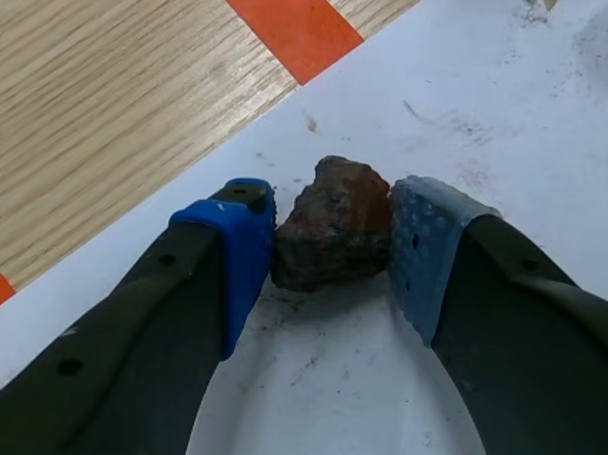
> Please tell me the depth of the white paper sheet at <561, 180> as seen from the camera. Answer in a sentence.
In camera coordinates, the white paper sheet at <561, 180> has a depth of 0.124 meters.
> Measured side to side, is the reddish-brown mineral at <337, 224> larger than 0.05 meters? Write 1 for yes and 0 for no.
0
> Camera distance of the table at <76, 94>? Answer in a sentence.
The distance between the camera and the table at <76, 94> comes out to 0.138 meters.
